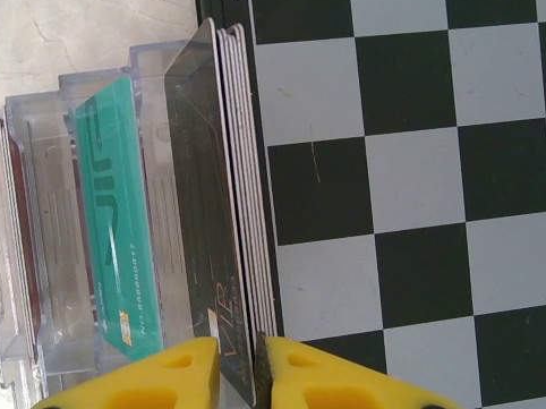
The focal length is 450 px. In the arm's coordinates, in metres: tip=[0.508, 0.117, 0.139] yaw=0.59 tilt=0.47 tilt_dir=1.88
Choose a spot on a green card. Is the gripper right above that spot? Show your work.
Green card: pixel (116, 215)
Where the gripper would land: (239, 357)
Error right in the image ≈ -0.031 m
Error up in the image ≈ 0.028 m
Image right, in the arm's axes = (cos(yaw), sin(yaw)) = (cos(0.59), sin(0.59)) = (0.831, 0.556)
Image up, in the arm's axes = (-sin(yaw), cos(yaw)) = (-0.556, 0.831)
Move = error right × image right + error up × image up = -0.031 × (0.831, 0.556) + 0.028 × (-0.556, 0.831) = (-0.041, 0.006) m
Goal = tip + move = (0.508, 0.117) + (-0.041, 0.006) = (0.467, 0.123) m
Distance to move = √((-0.041)² + 0.006²) = 0.041 m
Lined up (within 0.02 m)? 0.041 ≥ 0.02, so no
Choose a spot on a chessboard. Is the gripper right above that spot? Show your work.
Chessboard: pixel (421, 147)
Where the gripper would land: (239, 357)
Error right in the image ≈ 0.087 m
Error up in the image ≈ 0.053 m
Image right, in the arm's axes = (cos(yaw), sin(yaw)) = (cos(0.59), sin(0.59)) = (0.831, 0.556)
Image up, in the arm's axes = (-sin(yaw), cos(yaw)) = (-0.556, 0.831)
Move = error right × image right + error up × image up = 0.087 × (0.831, 0.556) + 0.053 × (-0.556, 0.831) = (0.043, 0.092) m
Goal = tip + move = (0.508, 0.117) + (0.043, 0.092) = (0.551, 0.209) m
Distance to move = √(0.043² + 0.092²) = 0.102 m
Lined up (within 0.02 m)? 0.102 ≥ 0.02, so no
